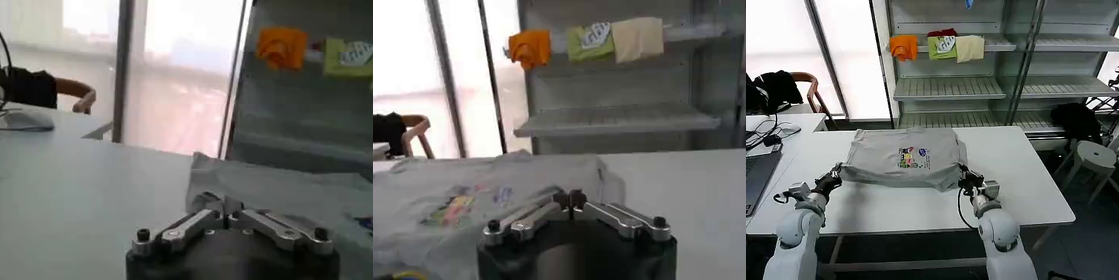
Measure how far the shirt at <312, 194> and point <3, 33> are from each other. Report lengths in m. 2.09 m
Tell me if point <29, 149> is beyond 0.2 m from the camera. yes
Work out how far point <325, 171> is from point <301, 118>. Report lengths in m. 0.33 m
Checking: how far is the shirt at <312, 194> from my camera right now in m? 0.48 m
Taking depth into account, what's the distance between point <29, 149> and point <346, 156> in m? 1.09 m
